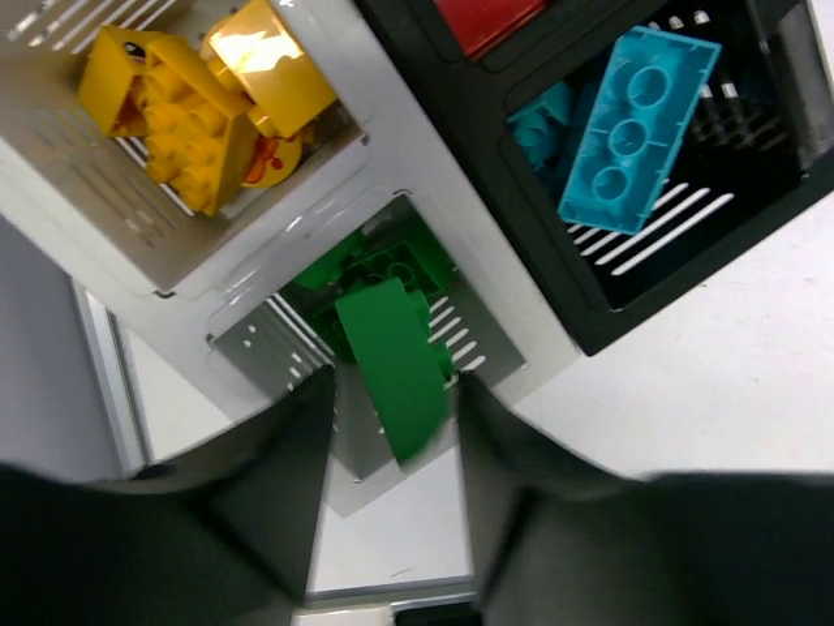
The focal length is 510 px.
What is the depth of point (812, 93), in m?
0.15
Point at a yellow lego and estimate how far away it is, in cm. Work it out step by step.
Location: (262, 61)
Endpoints: (242, 89), (300, 47)
Apparent span = √((300 - 242)² + (89 - 47)²) = 72 px
Real span ≈ 2.0 cm
Distance = focal length · real span / apparent span = 510 · 2.0 / 72 = 14.2 cm
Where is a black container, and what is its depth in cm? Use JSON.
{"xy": [753, 163], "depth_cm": 17.8}
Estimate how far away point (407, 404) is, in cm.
12.9
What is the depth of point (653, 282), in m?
0.17
